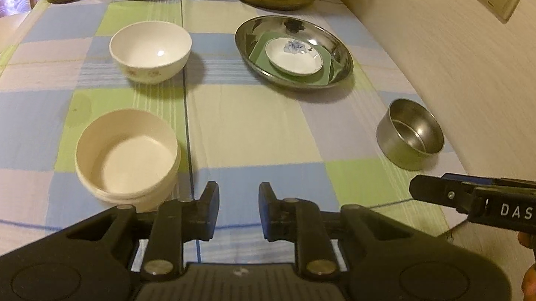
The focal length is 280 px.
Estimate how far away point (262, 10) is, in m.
0.623
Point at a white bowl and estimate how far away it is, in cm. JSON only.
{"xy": [151, 51], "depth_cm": 42.9}
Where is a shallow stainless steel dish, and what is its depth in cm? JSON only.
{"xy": [252, 29], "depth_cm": 50.7}
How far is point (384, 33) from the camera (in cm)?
61.1
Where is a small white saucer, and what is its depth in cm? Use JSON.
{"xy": [298, 58], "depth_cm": 49.9}
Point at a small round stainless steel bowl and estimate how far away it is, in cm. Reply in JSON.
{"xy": [420, 140], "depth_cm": 41.5}
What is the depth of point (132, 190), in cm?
30.1
